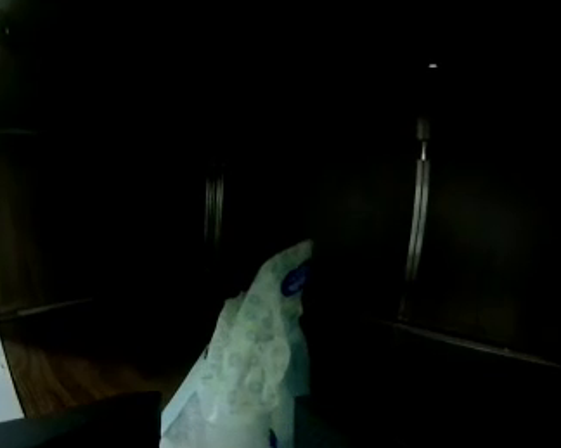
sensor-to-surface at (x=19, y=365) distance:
0.122 m.
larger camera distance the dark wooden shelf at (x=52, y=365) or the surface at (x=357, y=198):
The surface at (x=357, y=198).
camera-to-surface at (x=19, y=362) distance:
0.126 m.
